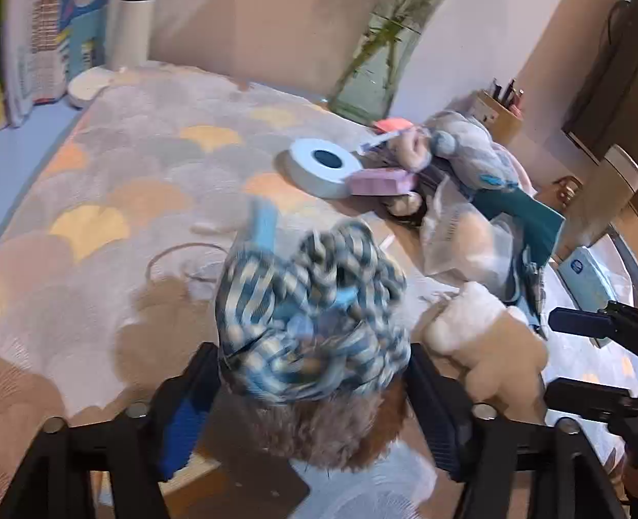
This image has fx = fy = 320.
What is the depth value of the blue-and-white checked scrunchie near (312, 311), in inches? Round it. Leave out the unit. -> 4
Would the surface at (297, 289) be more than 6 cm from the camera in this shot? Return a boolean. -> True
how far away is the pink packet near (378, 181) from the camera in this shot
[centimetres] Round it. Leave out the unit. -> 23
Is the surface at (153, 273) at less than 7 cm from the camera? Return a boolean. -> False
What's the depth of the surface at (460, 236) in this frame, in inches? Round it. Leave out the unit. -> 9
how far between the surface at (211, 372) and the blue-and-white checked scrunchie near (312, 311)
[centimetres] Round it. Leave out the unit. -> 4
